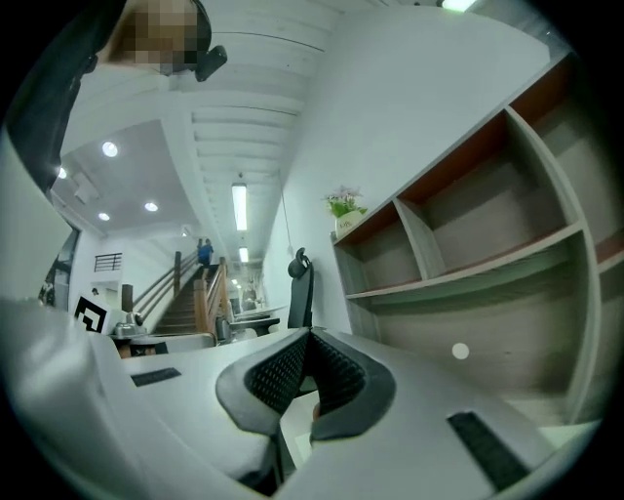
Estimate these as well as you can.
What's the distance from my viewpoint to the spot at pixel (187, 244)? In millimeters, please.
3399 millimeters
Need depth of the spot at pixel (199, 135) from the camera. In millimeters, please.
1196 millimeters
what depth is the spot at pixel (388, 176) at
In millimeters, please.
466 millimeters
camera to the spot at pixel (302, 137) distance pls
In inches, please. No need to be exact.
47 inches
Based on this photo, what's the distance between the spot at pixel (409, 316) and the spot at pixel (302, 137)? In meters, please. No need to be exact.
1.59 meters
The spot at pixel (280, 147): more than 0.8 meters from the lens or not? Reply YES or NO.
YES
